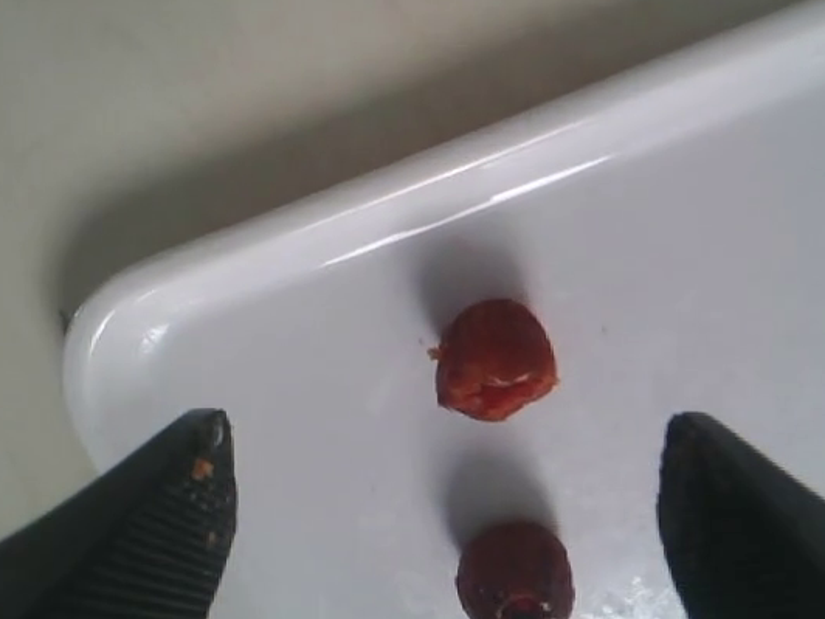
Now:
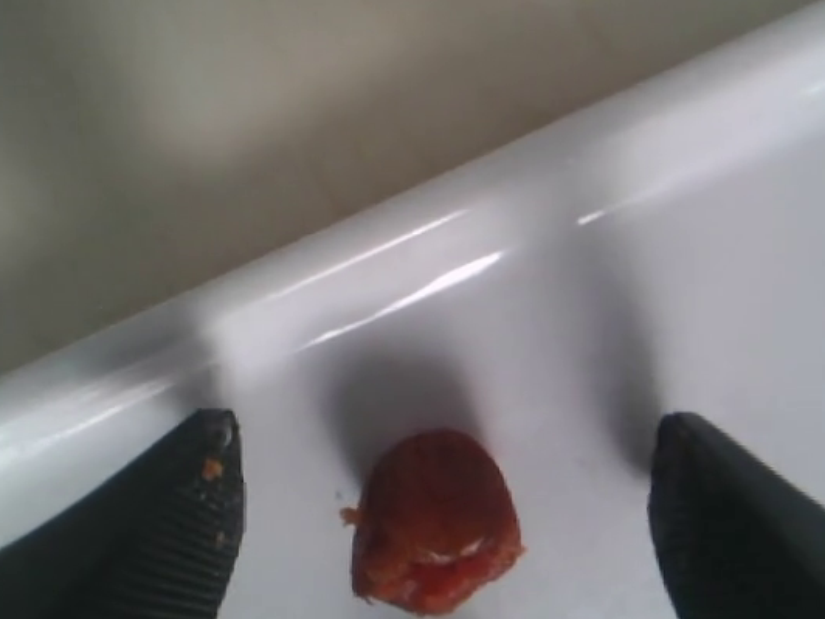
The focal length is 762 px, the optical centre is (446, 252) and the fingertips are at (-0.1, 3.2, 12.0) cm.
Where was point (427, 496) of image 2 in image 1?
[493, 342]
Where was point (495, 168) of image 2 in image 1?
[549, 115]
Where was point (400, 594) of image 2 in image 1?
[470, 406]
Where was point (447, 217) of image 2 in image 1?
[507, 151]
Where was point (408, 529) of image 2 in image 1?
[478, 363]
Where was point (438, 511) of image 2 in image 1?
[499, 352]
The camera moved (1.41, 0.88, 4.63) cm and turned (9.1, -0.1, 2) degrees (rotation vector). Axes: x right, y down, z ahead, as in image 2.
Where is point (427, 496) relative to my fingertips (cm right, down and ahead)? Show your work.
In image 1: (493, 342)
Lens distortion: small
Without the rotation = (493, 342) rotated by (-9.1, 0.1, -2) degrees = (501, 466)
Disparity in x = 501 - 427 = 74 px
Pixels from centre = 501 - 446 = 55 px
Depth = (focal length * move right - pixels from centre * move ahead) / disparity = (762 * 1.41 - 55 * 4.63) / 74 = (1074.42 - 254.65) / 74 = 819.77 / 74 = 11.1 cm
Right of the camera = (x - centre x) * depth / focal length = (427 - 446) * 11.1 / 762 = -0.3 cm
Down from the camera = (y - centre y) * depth / focal length = (496 - 252) * 11.1 / 762 = 3.6 cm
Offset = (right, down, depth) - fingertips = (-0.3, 3.6, 11.1) - (-0.1, 3.2, 12.0) = (-0.2, 0.4, -0.9) cm
Would closing now pinch that exact spot? yes
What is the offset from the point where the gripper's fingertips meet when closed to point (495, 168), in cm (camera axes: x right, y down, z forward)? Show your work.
In image 1: (549, 115)
Lens distortion: small
Without the rotation = (549, 115) rotated by (-9.1, 0.1, -2) degrees = (546, 234)
Disparity in y = 234 - 168 = 66 px
Pixels from centre = 234 - 252 = -18 px
Depth = (focal length * move down - pixels from centre * move ahead) / disparity = (762 * 0.88 - (-18) * 4.63) / 66 = (670.56 - (-83.34)) / 66 = 753.9 / 66 = 11.4 cm
Right of the camera = (x - centre x) * depth / focal length = (495 - 446) * 11.4 / 762 = 0.7 cm
Down from the camera = (y - centre y) * depth / focal length = (168 - 252) * 11.4 / 762 = -1.3 cm
Offset = (right, down, depth) - fingertips = (0.7, -1.3, 11.4) - (-0.1, 3.2, 12.0) = (0.8, -4.5, -0.6) cm
Would closing now pinch that exact spot? no
